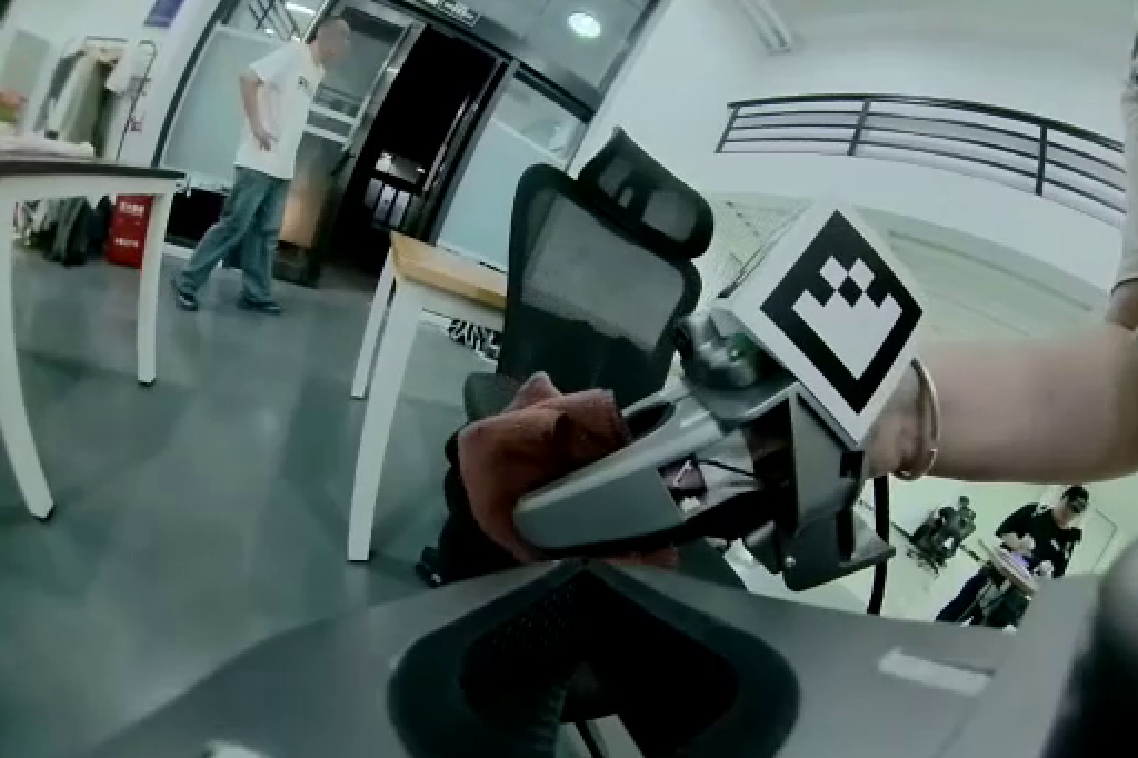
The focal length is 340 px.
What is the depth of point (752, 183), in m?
2.561
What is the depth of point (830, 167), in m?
1.988
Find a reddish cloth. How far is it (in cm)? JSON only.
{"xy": [547, 434], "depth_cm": 14.0}
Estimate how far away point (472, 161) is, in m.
2.466
